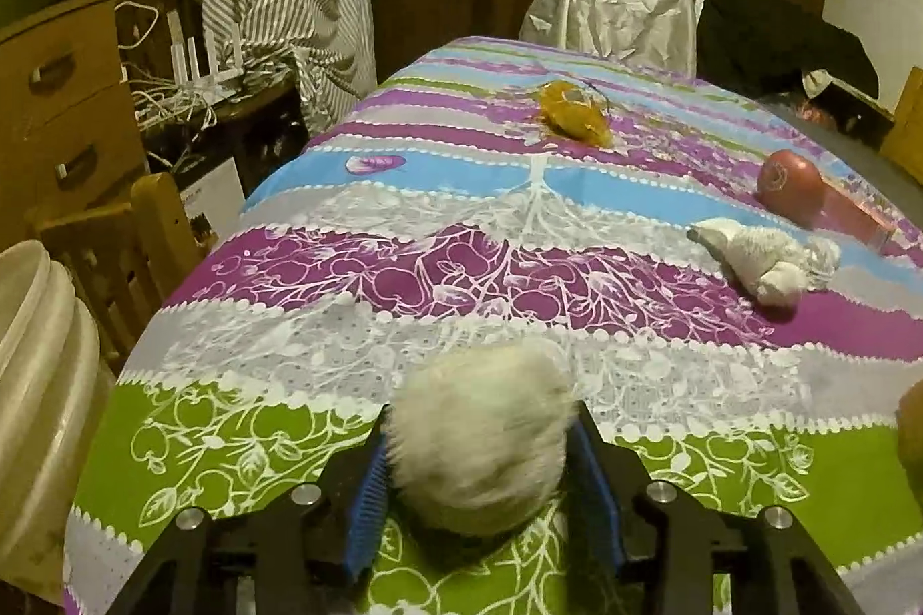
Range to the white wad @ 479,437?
8.9 cm
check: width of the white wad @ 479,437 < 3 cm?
no
